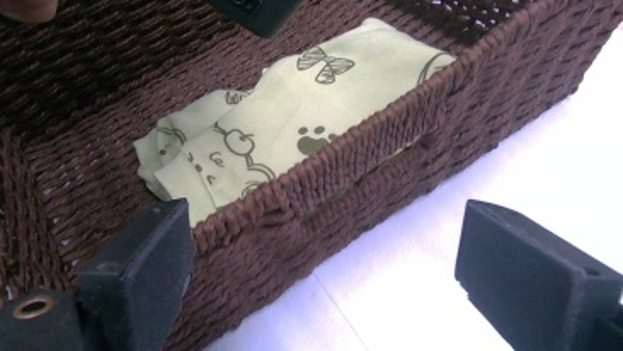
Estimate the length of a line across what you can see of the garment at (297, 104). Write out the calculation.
Physical size: about 21.6 cm
Edge pixels: (150, 188), (412, 39)
Size in pixels = sqrt((412 - 150)^2 + (188 - 39)^2) = 301 px
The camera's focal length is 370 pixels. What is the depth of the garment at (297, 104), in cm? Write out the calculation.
Distance from the camera = focal length * physical size / size in pixels = 370 * 21.6 / 301 = 26.6 cm
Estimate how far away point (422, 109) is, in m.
0.154
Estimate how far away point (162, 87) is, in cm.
34.7
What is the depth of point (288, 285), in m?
0.225
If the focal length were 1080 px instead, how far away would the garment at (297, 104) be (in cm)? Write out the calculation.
Distance from the camera = focal length * physical size / size in pixels = 1080 * 21.6 / 301 = 77.5 cm
